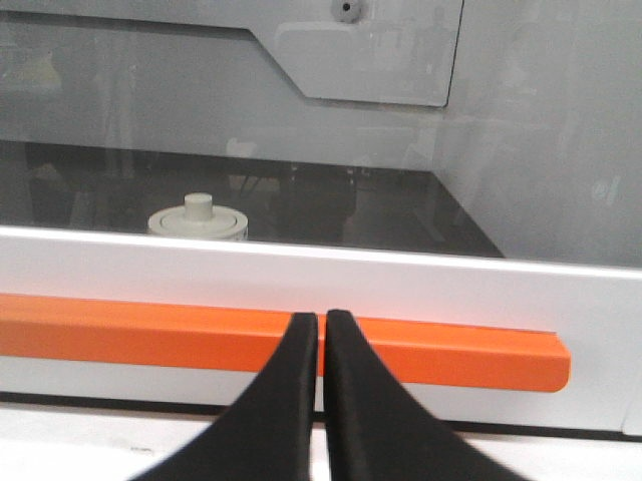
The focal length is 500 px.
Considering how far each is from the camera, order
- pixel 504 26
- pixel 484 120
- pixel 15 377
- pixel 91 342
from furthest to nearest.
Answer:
pixel 484 120 > pixel 504 26 > pixel 15 377 > pixel 91 342

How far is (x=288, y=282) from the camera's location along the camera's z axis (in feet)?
0.871

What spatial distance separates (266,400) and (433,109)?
91.7 cm

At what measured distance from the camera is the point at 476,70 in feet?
2.640

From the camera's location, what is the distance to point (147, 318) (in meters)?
0.258

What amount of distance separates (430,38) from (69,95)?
65.1 cm

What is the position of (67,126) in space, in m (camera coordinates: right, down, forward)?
(-0.480, -0.183, 0.927)

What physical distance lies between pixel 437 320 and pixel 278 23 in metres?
0.741

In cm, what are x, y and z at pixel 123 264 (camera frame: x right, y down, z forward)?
(-10.7, 2.1, 26.3)

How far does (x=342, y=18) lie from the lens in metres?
0.871

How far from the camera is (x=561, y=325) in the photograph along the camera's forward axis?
0.270 metres

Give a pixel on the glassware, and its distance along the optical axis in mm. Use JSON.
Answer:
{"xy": [197, 217], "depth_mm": 396}

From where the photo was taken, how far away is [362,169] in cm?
90.6

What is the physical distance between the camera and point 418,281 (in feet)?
0.867

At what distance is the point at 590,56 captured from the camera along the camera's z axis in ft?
1.511

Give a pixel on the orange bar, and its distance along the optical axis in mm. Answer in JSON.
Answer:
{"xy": [149, 333], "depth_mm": 251}

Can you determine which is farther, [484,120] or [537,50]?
[484,120]

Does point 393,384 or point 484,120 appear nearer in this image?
point 393,384

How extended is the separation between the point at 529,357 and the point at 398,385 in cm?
19.8
